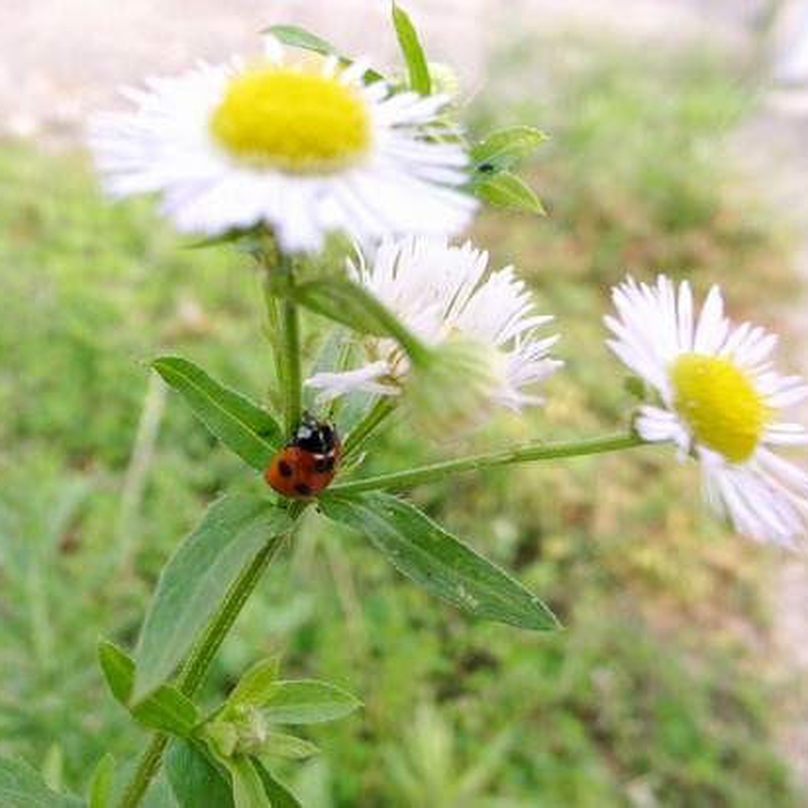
**Please tell me the depth of the white daisy flower @ x=287, y=151 as seen from the camera.**
It's 116 millimetres away.

**How far would I have to move to get from the red ladybug shell @ x=306, y=461 to the green stem @ x=491, y=461 in a straight line?**
Best guess: 15 millimetres.

**what is distance of the green stem @ x=491, y=461 to the camera**
It's roughly 129 millimetres from the lens.

**For this image, determine the depth of the narrow pointed leaf @ x=438, y=559.**
Depth: 132 millimetres.

